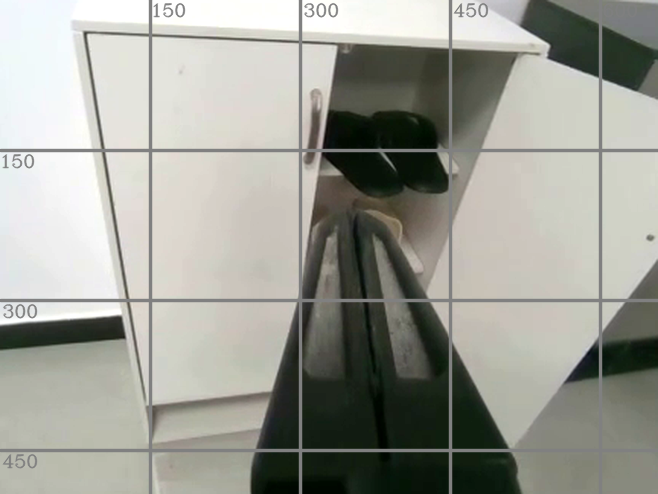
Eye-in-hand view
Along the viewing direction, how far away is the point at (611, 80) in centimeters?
62.1 centimeters

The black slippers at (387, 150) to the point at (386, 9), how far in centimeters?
19.2 centimeters

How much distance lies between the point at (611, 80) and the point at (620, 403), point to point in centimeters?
77.1 centimeters

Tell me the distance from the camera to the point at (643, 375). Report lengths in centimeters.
116.3 centimeters

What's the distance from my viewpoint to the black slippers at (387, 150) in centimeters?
68.5 centimeters

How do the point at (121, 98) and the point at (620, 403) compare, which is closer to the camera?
the point at (121, 98)

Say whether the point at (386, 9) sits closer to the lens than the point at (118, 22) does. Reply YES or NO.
NO

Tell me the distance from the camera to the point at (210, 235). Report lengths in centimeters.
56.9 centimeters

